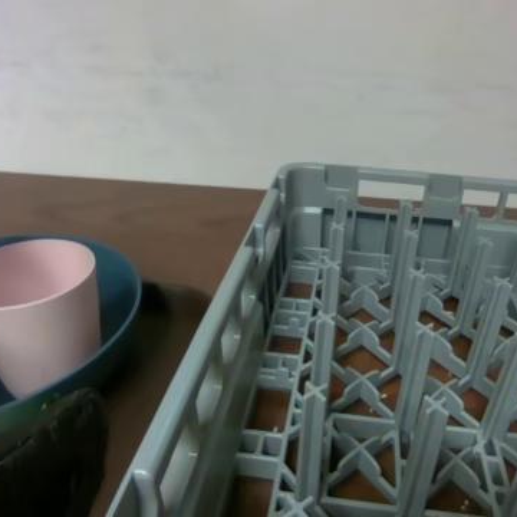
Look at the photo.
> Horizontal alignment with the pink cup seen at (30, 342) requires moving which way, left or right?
left
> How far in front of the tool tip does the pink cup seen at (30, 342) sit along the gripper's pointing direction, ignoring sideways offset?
13.8 cm
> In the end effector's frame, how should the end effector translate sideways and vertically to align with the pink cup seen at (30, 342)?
left: 16.0 cm, down: 7.7 cm
